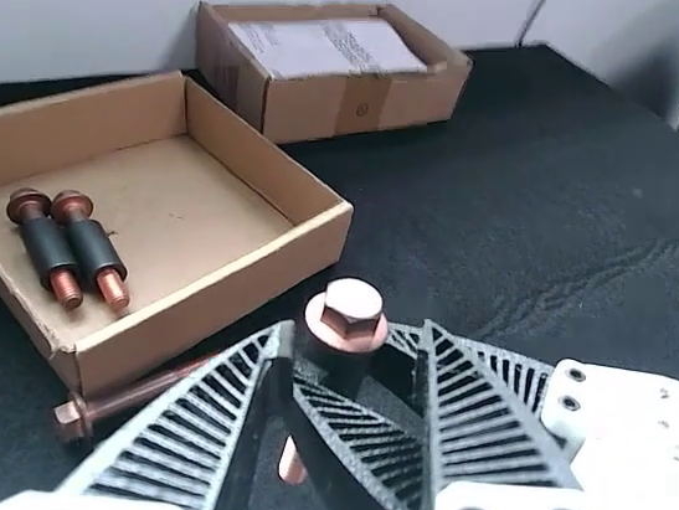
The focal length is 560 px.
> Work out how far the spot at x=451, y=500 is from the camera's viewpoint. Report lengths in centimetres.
7.2 cm
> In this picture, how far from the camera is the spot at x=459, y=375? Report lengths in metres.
0.100 m
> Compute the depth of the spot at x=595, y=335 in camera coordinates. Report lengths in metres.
0.366 m
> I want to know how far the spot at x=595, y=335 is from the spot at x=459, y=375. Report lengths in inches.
12.0 in
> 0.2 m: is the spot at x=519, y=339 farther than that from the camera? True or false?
true
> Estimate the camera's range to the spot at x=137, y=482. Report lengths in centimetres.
8.1 cm
